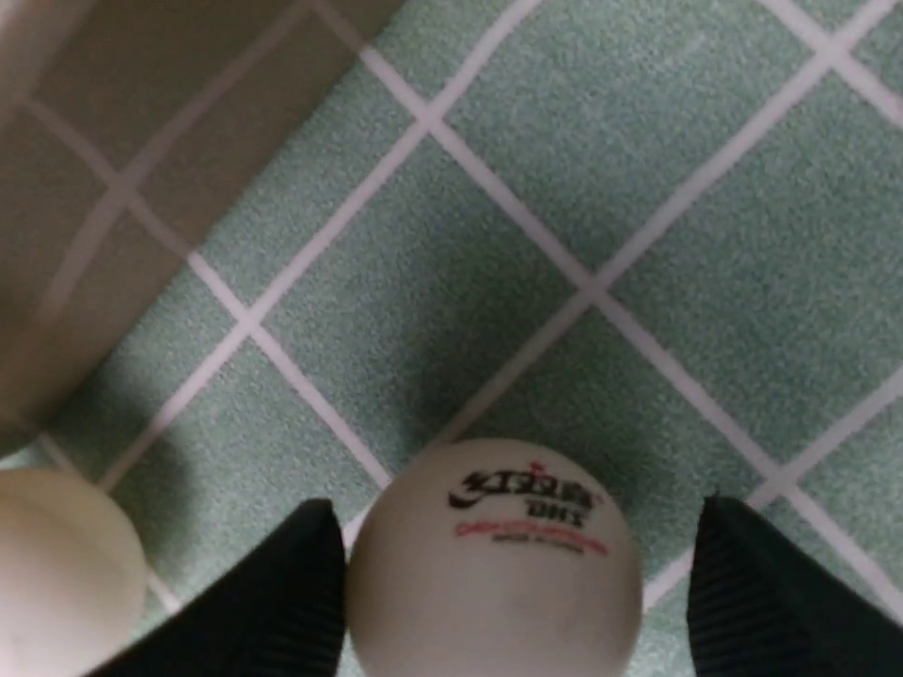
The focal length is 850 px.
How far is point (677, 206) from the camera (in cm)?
12.8
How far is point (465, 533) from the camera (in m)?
0.101
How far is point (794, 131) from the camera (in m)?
0.123
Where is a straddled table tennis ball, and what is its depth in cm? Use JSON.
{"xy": [496, 574], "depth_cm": 9.9}
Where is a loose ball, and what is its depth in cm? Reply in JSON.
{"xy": [6, 574], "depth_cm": 12.5}
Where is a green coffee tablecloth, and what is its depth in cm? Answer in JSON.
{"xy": [739, 235], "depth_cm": 12.6}
